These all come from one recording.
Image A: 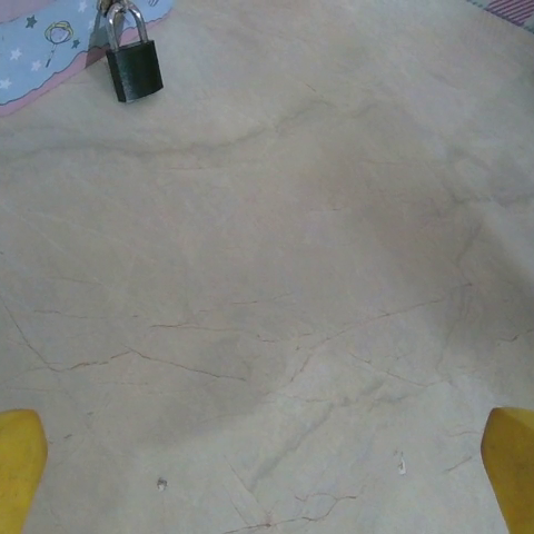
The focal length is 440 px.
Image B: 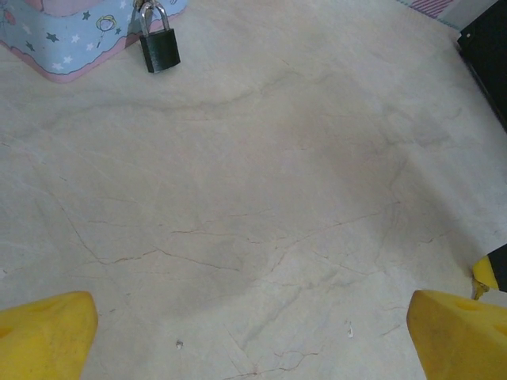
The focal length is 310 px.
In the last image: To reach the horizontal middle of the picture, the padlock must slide right.
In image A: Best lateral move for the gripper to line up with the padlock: left.
